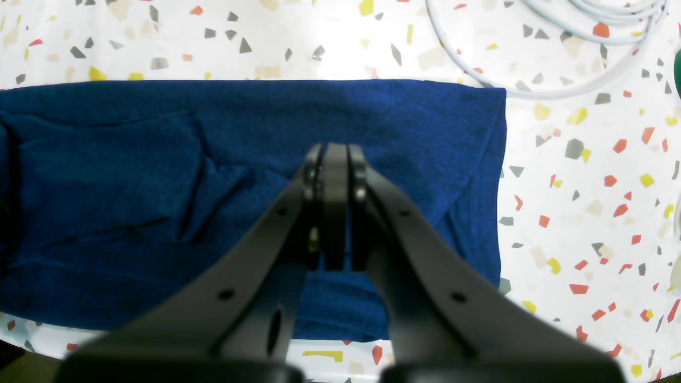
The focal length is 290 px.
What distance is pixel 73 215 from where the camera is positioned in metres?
0.198

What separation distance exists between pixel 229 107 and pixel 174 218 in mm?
82

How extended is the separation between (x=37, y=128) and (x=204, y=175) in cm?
11.9

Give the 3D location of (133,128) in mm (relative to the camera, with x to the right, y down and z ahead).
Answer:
(-138, -42, 194)

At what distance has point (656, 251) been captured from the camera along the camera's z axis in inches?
8.46

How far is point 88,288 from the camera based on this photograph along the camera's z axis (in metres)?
0.204

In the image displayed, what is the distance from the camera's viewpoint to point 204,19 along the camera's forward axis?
0.633 feet

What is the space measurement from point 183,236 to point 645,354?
0.359 m

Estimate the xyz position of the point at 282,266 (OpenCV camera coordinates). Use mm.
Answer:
(-14, 18, 72)

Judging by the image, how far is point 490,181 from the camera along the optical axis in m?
0.206

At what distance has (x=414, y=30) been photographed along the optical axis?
0.195 metres

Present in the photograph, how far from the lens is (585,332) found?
22.1cm

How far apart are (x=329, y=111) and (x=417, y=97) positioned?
0.060 m

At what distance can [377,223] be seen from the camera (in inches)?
3.38
